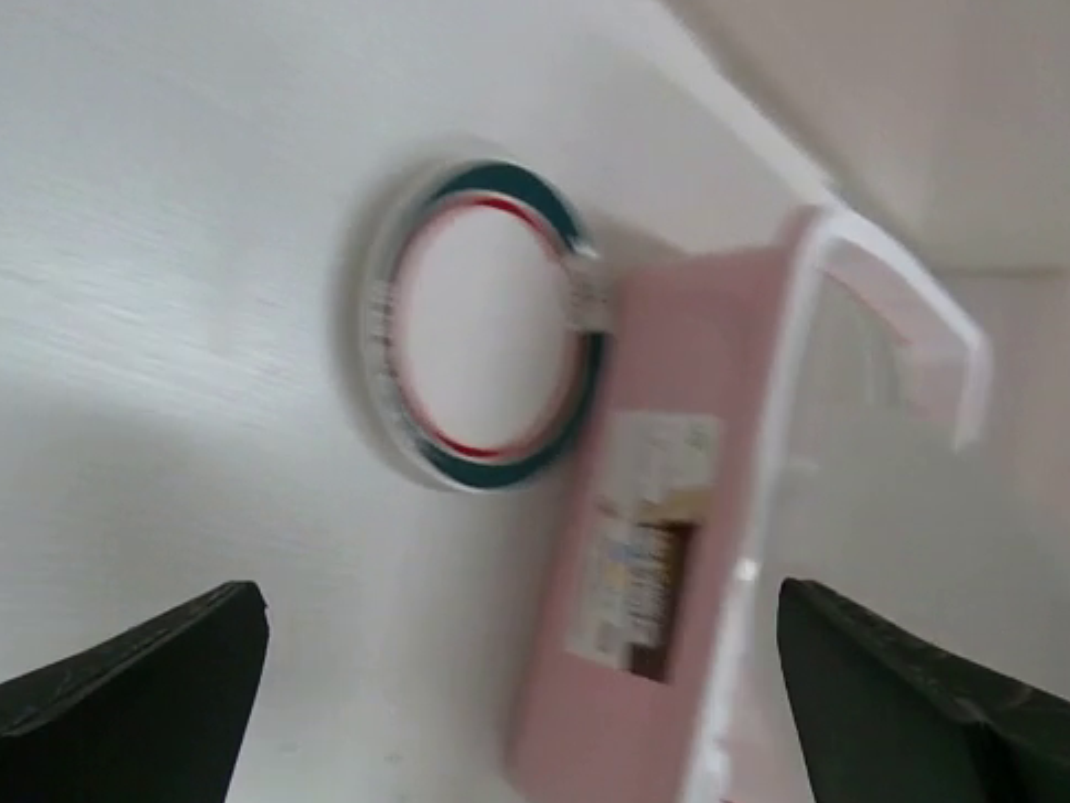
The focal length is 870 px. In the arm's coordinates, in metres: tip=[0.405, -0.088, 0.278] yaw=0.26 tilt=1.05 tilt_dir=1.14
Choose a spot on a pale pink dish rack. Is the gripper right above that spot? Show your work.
Pale pink dish rack: pixel (643, 746)
Spot straight below the gripper: (24, 478)
Offset right in the image ≈ 0.255 m
Offset up in the image ≈ -0.163 m
Image right, in the arm's axes = (cos(yaw), sin(yaw)) = (cos(0.26), sin(0.26)) = (0.966, 0.257)
Image up, in the arm's axes = (-sin(yaw), cos(yaw)) = (-0.257, 0.966)
Move = offset right × image right + offset up × image up = 0.255 × (0.966, 0.257) + (-0.163) × (-0.257, 0.966) = (0.288, -0.092) m
Goal = tip + move = (0.405, -0.088) + (0.288, -0.092) = (0.693, -0.180) m
Length of the move = √(0.288² + (-0.092)²) = 0.302 m
Lined up (within 0.02 m)? 0.302 ≥ 0.02, so no
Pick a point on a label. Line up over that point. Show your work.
Label: pixel (658, 475)
Spot straight below the gripper: (24, 478)
Offset right in the image ≈ 0.299 m
Offset up in the image ≈ -0.022 m
Image right, in the arm's axes = (cos(yaw), sin(yaw)) = (cos(0.26), sin(0.26)) = (0.966, 0.257)
Image up, in the arm's axes = (-sin(yaw), cos(yaw)) = (-0.257, 0.966)
Move = offset right × image right + offset up × image up = 0.299 × (0.966, 0.257) + (-0.022) × (-0.257, 0.966) = (0.294, 0.056) m
Goal = tip + move = (0.405, -0.088) + (0.294, 0.056) = (0.699, -0.032) m
Length of the move = √(0.294² + 0.056²) = 0.299 m
Lined up to begin with (within 0.02 m)? 0.299 ≥ 0.02, so no
